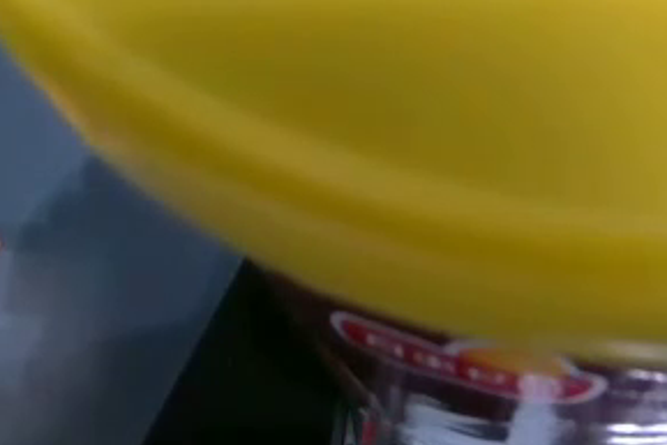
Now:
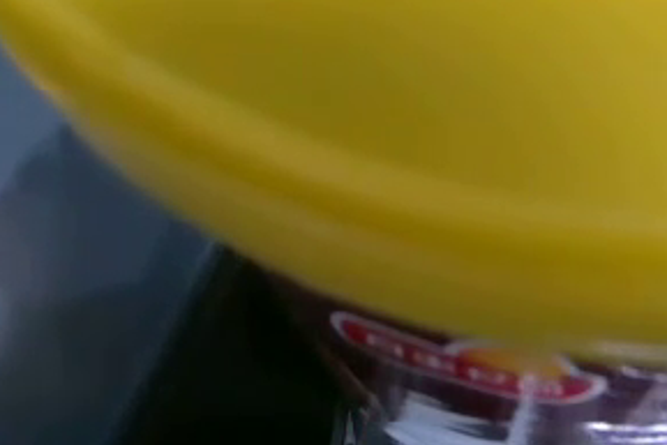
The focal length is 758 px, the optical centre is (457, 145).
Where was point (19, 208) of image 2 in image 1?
[66, 285]
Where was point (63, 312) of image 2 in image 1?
[108, 384]
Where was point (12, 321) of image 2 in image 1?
[62, 394]
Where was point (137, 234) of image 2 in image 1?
[175, 307]
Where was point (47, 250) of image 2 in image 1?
[92, 324]
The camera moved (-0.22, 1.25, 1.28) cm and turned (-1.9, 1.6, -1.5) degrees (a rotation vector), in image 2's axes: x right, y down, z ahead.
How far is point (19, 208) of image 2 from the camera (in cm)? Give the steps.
In image 1: (66, 285)
Lens distortion: small
Corrected for the turn = (66, 285) rotated by (1.9, -1.6, 1.5) degrees = (38, 250)
Parallax in y = 250 - 208 = 42 px
Pixels from centre = 250 - 145 = 105 px
Depth = (focal length * move down - pixels from centre * move ahead) / parallax = (758 * 1.25 - 105 * 1.28) / 42 = (947.5 - 134.4) / 42 = 813.1 / 42 = 19.4 cm
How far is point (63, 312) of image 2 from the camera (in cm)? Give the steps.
In image 1: (108, 384)
Lens distortion: small
Corrected for the turn = (108, 384) rotated by (1.9, -1.6, 1.5) degrees = (80, 350)
Parallax in y = 350 - 312 = 38 px
Pixels from centre = 350 - 145 = 205 px
Depth = (focal length * move down - pixels from centre * move ahead) / parallax = (758 * 1.25 - 205 * 1.28) / 38 = (947.5 - 262.4) / 38 = 685.1 / 38 = 18.0 cm
